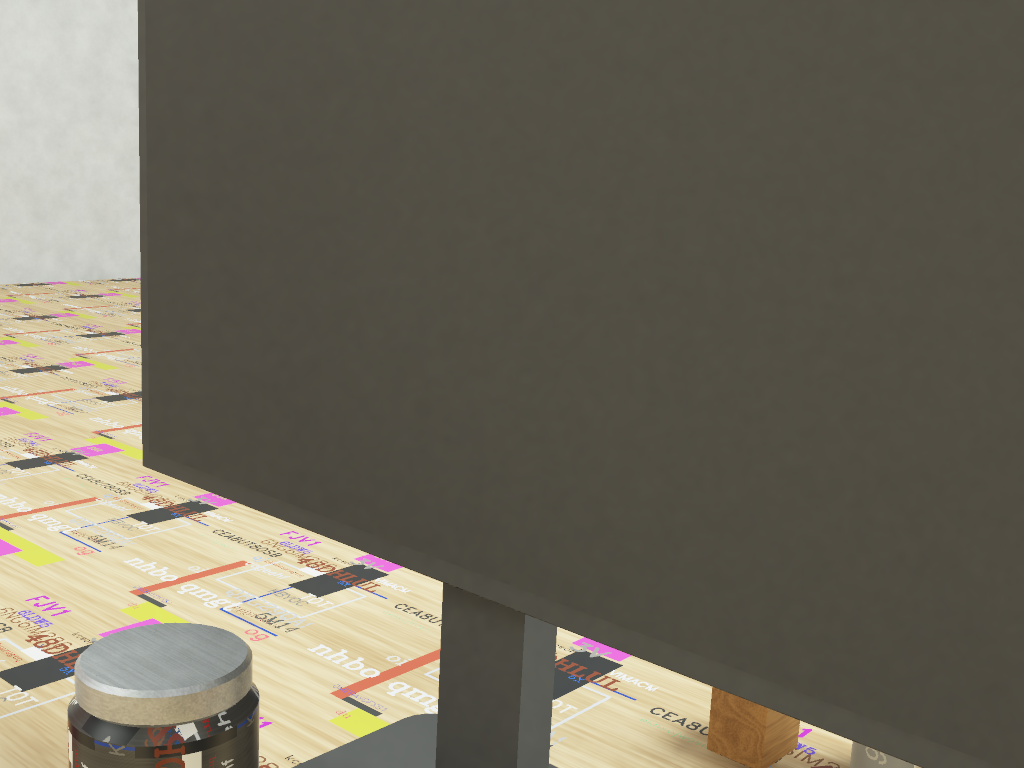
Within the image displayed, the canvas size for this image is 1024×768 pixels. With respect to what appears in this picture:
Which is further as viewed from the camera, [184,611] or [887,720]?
[184,611]

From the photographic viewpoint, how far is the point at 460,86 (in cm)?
52.9

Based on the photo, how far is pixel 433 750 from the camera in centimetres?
66.6

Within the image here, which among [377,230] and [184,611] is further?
[184,611]

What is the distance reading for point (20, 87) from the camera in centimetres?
263.0

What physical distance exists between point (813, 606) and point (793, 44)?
20.7 centimetres

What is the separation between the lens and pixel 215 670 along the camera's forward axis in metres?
0.456

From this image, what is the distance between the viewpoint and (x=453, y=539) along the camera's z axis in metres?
0.564

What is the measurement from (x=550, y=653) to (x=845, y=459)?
20.9 centimetres

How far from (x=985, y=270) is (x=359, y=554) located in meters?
0.716

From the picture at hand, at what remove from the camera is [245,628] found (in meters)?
0.845

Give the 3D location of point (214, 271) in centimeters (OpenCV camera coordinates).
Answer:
(-17.1, -6.5, 67.2)

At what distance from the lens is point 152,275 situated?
71.6 centimetres

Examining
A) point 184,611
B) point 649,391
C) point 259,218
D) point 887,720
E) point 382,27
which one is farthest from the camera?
point 184,611

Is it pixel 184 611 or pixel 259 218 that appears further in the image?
pixel 184 611

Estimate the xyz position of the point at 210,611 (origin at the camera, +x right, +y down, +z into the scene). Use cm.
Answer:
(-22.6, 17.0, 87.3)

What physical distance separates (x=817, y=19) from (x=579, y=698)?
48.9cm

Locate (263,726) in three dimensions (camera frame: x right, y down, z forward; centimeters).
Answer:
(-15.0, 20.7, 70.4)

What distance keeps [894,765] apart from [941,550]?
0.288 m

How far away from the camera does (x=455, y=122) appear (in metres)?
0.533

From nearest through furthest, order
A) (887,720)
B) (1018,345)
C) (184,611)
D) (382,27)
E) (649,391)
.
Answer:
(1018,345)
(887,720)
(649,391)
(382,27)
(184,611)

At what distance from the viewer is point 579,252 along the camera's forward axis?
19.44 inches

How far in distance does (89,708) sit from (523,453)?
0.207 meters
